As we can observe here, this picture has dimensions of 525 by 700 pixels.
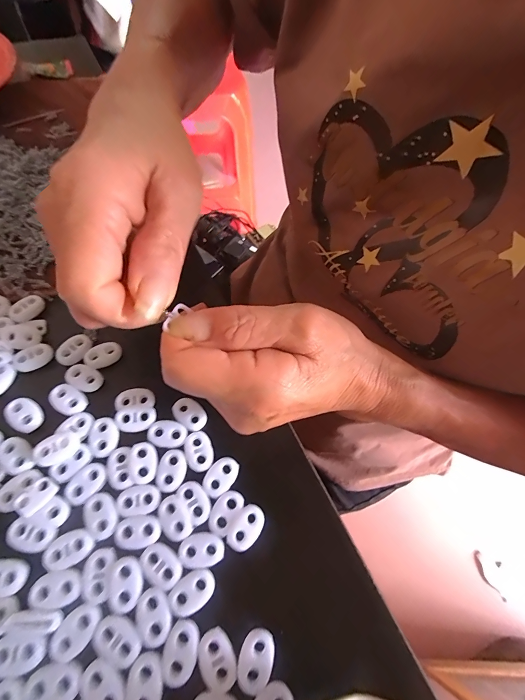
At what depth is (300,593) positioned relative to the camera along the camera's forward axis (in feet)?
0.680

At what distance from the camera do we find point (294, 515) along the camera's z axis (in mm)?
247

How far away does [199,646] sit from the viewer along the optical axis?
0.500ft

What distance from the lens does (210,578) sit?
0.165m

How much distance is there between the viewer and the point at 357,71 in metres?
0.167

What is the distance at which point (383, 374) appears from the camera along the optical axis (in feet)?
0.588

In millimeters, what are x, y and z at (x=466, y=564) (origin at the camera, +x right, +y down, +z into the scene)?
(536, 565, 865)

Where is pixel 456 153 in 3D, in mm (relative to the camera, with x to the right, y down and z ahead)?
(96, -97, 162)

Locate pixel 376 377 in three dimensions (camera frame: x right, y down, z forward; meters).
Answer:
(0.062, 0.015, 0.178)

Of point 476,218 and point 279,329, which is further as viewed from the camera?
point 476,218

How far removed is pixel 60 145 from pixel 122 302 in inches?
10.06

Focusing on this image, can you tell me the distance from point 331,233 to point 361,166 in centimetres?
4.6

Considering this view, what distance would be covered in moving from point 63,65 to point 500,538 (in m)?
1.292

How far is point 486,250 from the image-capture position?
163 millimetres

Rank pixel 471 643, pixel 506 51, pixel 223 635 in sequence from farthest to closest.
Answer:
pixel 471 643, pixel 223 635, pixel 506 51

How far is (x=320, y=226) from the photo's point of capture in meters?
0.232

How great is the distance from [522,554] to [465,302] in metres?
1.043

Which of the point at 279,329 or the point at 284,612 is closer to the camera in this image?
the point at 279,329

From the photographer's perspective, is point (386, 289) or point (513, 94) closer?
point (513, 94)

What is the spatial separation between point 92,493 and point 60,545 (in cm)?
2.6

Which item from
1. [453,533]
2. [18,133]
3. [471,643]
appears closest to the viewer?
[18,133]

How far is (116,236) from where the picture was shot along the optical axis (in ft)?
0.439

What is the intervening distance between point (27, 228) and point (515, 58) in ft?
1.001
